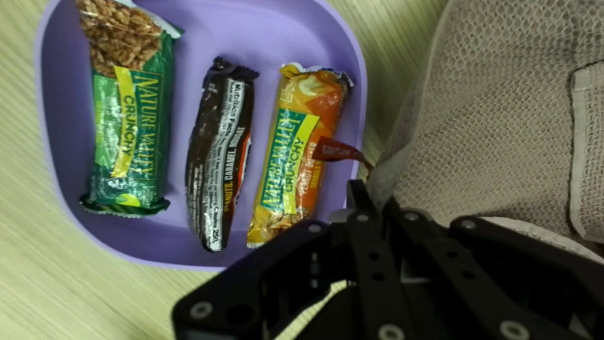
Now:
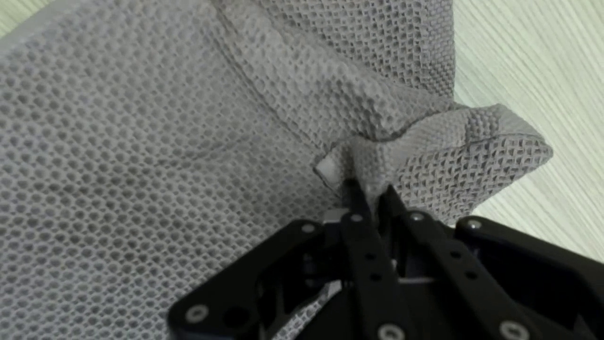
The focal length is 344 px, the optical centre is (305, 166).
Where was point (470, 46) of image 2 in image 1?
out of view
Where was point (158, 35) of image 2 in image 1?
out of view
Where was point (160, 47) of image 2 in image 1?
out of view
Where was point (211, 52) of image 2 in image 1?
out of view
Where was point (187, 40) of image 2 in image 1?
out of view
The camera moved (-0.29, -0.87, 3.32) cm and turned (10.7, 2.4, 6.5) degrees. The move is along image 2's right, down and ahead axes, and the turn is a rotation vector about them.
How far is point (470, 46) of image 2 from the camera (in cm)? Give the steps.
Match in image 1: out of view, so can't triangulate
Depth by eye ≈ 20.3 cm
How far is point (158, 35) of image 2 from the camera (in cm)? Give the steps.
Match in image 1: out of view, so can't triangulate
Depth by eye ≈ 15.8 cm
